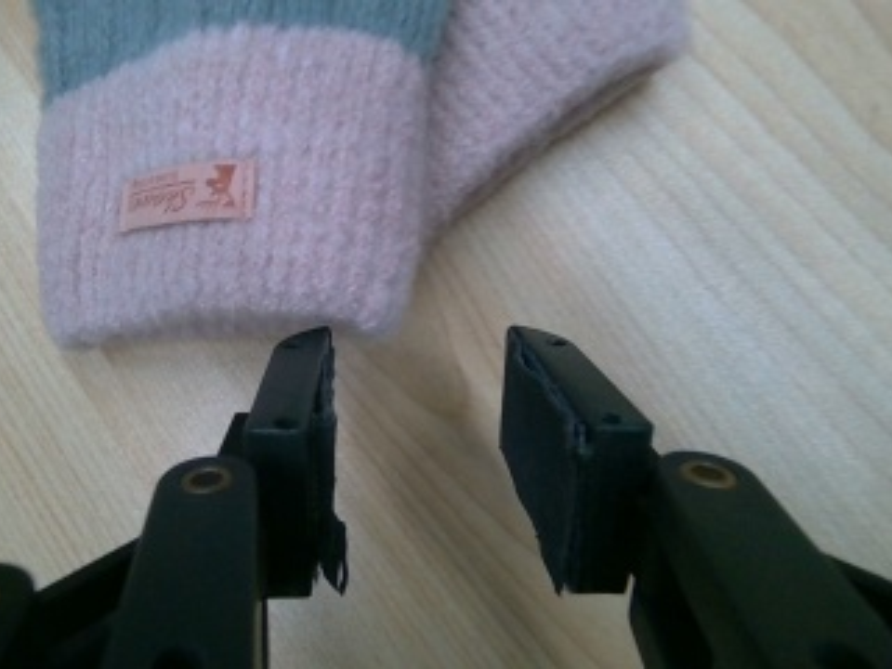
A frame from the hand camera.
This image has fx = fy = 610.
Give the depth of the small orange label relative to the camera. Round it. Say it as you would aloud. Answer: Eleven centimetres
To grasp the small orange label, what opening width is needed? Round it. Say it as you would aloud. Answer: One centimetre
